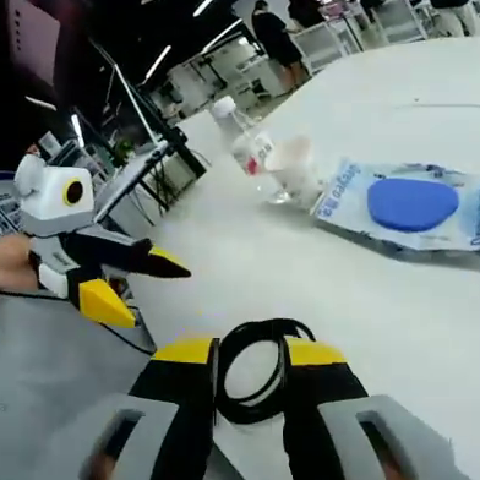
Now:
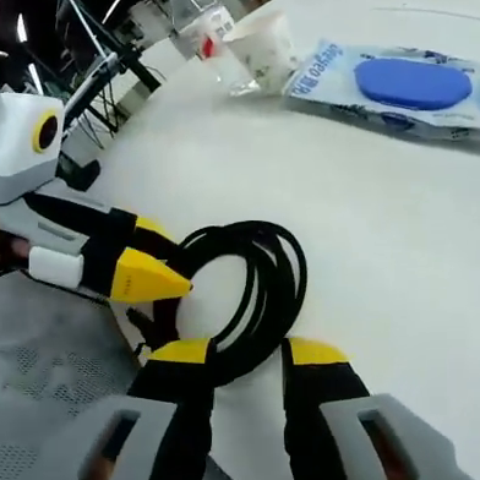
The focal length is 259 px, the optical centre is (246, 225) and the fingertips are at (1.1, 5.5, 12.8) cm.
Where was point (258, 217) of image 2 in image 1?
[285, 315]
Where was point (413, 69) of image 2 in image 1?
[413, 189]
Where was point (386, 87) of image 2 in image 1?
[389, 213]
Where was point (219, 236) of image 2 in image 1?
[255, 327]
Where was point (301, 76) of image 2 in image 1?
[326, 198]
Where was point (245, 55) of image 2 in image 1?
[282, 181]
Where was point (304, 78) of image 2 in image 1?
[328, 200]
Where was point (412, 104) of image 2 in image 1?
[406, 228]
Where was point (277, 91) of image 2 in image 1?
[307, 209]
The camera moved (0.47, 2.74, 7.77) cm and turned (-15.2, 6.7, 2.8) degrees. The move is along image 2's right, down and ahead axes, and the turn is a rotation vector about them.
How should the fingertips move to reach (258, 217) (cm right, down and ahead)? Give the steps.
Match in image 1: (285, 315)
Lens distortion: too large to triangulate
Depth by eye ≈ 18.2 cm
Right of the camera = (x − centre x) × depth / focal length = (258 − 246) × 18.2 / 259 = 0.8 cm
Down from the camera = (y − centre y) × depth / focal length = (217 − 225) × 18.2 / 259 = -0.6 cm
From the fingertips = (right, down, depth) − fingertips = (0.8, -0.6, 18.2) − (1.1, 5.5, 12.8) = (-0.3, -6.1, 5.4) cm
Between the fingers? no
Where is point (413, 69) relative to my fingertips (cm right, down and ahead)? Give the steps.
Match in image 1: (413, 189)
Lens distortion: too large to triangulate
Depth by eye ≈ 16.2 cm
Right of the camera ≈ 14.8 cm
Down from the camera ≈ -13.8 cm
From the fingertips = (right, down, depth) − fingertips = (14.8, -13.8, 16.2) − (1.1, 5.5, 12.8) = (13.7, -19.3, 3.4) cm
Between the fingers? no
